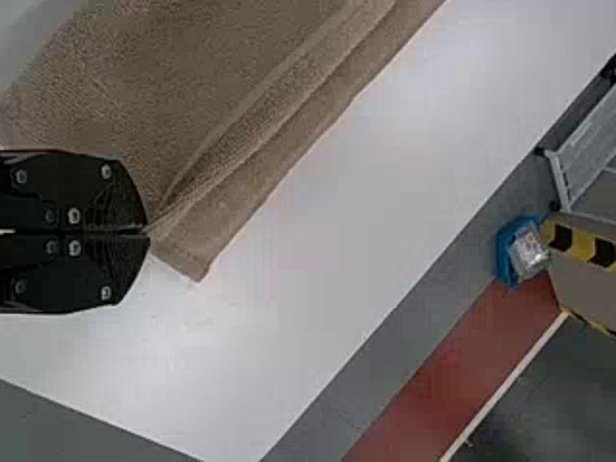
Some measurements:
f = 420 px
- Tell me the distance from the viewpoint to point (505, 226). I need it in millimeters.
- Point (505, 226) sits about 2055 millimeters away.
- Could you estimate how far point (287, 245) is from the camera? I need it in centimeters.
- About 36.7 centimeters from the camera.
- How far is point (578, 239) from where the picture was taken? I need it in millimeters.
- I'd say 2051 millimeters.
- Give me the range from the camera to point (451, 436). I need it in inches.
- About 103.1 inches from the camera.
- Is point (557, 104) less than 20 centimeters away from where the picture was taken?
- no
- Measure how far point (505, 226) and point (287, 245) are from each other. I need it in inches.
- roughly 76.6 inches
